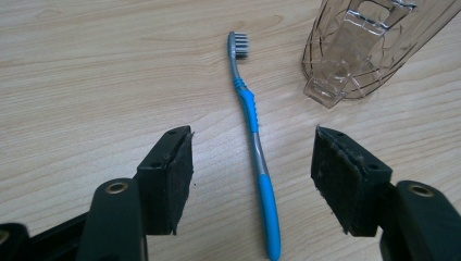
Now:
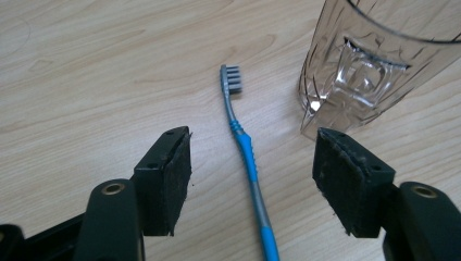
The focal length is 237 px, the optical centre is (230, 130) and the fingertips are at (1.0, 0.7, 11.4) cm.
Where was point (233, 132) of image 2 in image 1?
[236, 88]
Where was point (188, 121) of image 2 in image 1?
[192, 77]
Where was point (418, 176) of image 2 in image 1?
[414, 148]
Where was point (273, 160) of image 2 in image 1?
[274, 120]
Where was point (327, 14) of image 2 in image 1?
out of view
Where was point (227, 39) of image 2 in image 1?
[237, 14]
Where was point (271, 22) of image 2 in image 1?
[279, 5]
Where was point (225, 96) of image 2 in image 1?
[231, 58]
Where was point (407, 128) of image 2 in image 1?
[403, 106]
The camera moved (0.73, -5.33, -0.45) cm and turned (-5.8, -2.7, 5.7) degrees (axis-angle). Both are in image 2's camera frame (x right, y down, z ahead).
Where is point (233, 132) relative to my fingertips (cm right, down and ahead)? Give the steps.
Same point in image 1: (236, 88)
Lens distortion: small
Corrected for the turn = (236, 88) rotated by (5.8, 2.7, -5.7) degrees = (242, 62)
Shift in y = 62 - 132 = -70 px
Pixels from centre = 62 - 130 = -68 px
Depth = (focal length × move down - pixels from centre × move ahead) / shift = (237 × (-5.33) - (-68) × (-0.45)) / (-70) = (-1263.21 - 30.6) / (-70) = -1293.81 / (-70) = 18.5 cm
Right of the camera = (x - centre x) × depth / focal length = (233 - 230) × 18.5 / 237 = 0.2 cm
Down from the camera = (y - centre y) × depth / focal length = (132 - 130) × 18.5 / 237 = 0.2 cm
Offset = (right, down, depth) - fingertips = (0.2, 0.2, 18.5) - (1.0, 0.7, 11.4) = (-0.8, -0.5, 7.1) cm
Between the fingers? no
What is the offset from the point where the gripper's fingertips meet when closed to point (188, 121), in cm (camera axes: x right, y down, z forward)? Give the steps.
Same point in image 1: (192, 77)
Lens distortion: small
Corrected for the turn = (192, 77) rotated by (5.8, 2.7, -5.7) degrees = (196, 55)
Shift in y = 55 - 121 = -66 px
Pixels from centre = 55 - 130 = -75 px
Depth = (focal length × move down - pixels from centre × move ahead) / shift = (237 × (-5.33) - (-75) × (-0.45)) / (-66) = (-1263.21 - 33.75) / (-66) = -1296.96 / (-66) = 19.7 cm
Right of the camera = (x - centre x) × depth / focal length = (188 - 230) × 19.7 / 237 = -3.5 cm
Down from the camera = (y - centre y) × depth / focal length = (121 - 130) × 19.7 / 237 = -0.7 cm
Offset = (right, down, depth) - fingertips = (-3.5, -0.7, 19.7) - (1.0, 0.7, 11.4) = (-4.5, -1.4, 8.3) cm
Between the fingers? no
